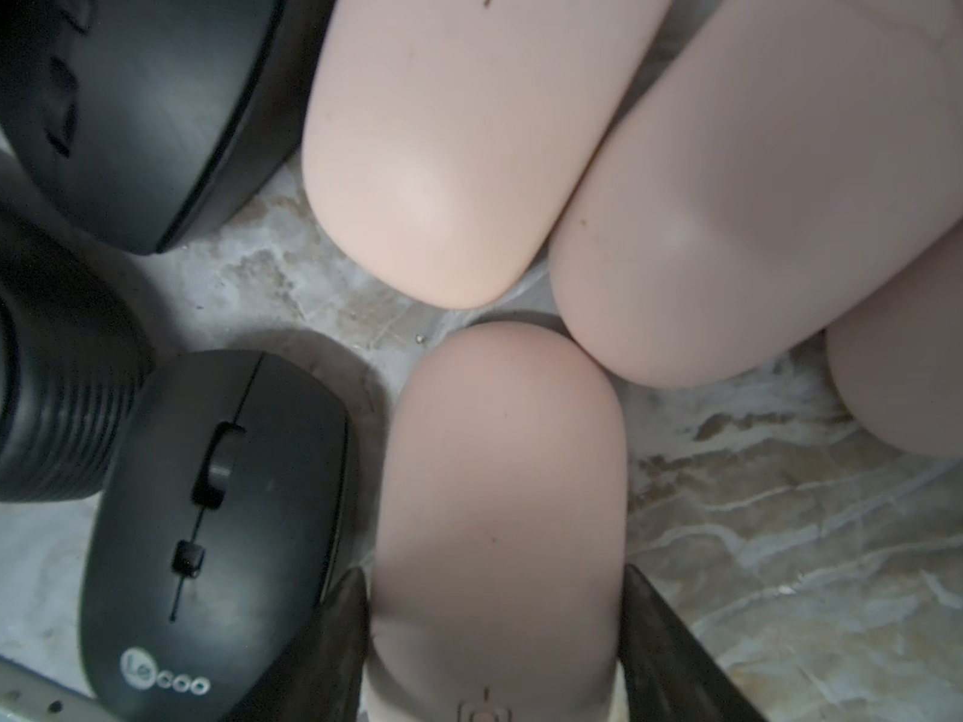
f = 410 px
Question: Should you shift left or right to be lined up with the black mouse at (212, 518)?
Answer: Left.

